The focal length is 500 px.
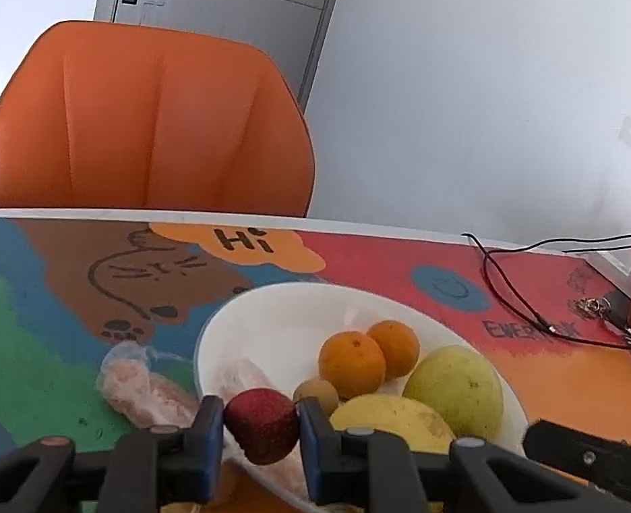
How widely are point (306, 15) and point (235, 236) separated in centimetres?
163.0

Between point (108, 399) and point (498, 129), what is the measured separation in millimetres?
1136

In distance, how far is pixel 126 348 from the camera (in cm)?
25.2

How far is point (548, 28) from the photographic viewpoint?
3.257 ft

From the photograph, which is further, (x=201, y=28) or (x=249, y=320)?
(x=201, y=28)

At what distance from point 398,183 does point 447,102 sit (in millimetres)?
296

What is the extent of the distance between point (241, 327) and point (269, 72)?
0.55 m

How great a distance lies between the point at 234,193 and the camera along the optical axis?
736 mm

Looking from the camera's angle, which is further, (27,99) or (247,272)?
(27,99)

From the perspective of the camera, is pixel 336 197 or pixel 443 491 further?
pixel 336 197

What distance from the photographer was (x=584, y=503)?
0.06 meters

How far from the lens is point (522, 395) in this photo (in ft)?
1.24

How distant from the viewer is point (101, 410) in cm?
24.2

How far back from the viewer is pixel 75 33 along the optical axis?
0.59 metres

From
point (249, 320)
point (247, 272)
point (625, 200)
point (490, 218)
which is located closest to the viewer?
point (249, 320)

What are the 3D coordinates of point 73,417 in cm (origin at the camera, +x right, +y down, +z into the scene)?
(-12.5, 8.3, 23.0)

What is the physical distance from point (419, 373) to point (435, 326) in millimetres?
82

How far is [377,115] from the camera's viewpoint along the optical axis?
5.159ft

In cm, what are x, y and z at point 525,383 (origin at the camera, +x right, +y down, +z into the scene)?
(18.2, 10.5, 39.4)

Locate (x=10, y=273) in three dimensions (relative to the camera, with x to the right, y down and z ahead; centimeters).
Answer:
(-22.2, 0.9, 31.8)

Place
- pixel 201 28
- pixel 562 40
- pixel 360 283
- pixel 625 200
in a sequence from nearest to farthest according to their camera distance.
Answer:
pixel 360 283 < pixel 625 200 < pixel 562 40 < pixel 201 28

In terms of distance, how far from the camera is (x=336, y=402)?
0.872 ft

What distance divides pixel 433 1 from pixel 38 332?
1429mm
